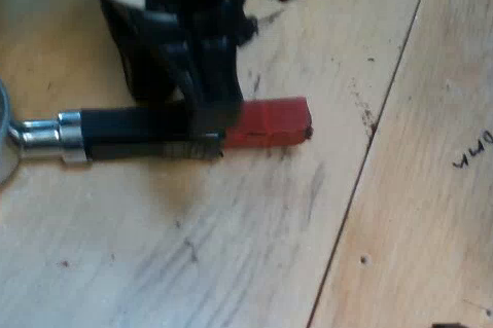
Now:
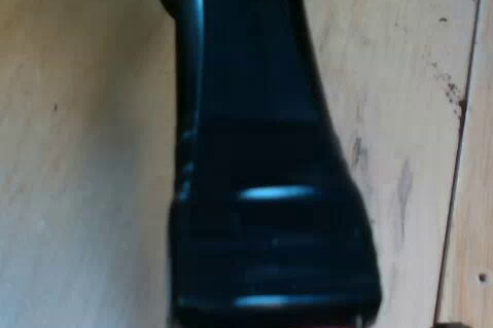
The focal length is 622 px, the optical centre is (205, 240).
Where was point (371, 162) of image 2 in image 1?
[293, 161]
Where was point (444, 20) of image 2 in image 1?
[371, 59]
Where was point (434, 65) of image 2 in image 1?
[357, 94]
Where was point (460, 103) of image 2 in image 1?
[372, 126]
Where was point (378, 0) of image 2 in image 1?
[321, 38]
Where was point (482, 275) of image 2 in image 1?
[363, 257]
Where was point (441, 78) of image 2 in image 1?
[360, 105]
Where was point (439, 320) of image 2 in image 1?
[324, 286]
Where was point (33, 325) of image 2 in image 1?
[8, 246]
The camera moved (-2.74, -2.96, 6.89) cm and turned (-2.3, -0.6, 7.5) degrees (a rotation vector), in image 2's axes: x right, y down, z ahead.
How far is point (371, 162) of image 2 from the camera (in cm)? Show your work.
Same point in image 1: (293, 161)
Lens distortion: small
Without the rotation = (293, 161) rotated by (2.3, 0.6, -7.5) degrees = (287, 124)
Disparity in x = 287 − 371 = -84 px
Pixels from centre = 287 − 205 = 82 px
Depth = (focal length × move right − pixels from centre × move ahead) / disparity = (622 × (-2.74) − 82 × 6.89) / (-84) = (-1704.28 − 564.98) / (-84) = -2269.26 / (-84) = 27.0 cm
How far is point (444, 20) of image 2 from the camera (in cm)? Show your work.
Same point in image 1: (371, 59)
Lens distortion: small
Without the rotation = (371, 59) rotated by (2.3, 0.6, -7.5) degrees = (353, 10)
Disparity in x = 353 − 444 = -91 px
Pixels from centre = 353 − 205 = 148 px
Depth = (focal length × move right − pixels from centre × move ahead) / disparity = (622 × (-2.74) − 148 × 6.89) / (-91) = (-1704.28 − 1019.72) / (-91) = -2724 / (-91) = 29.9 cm
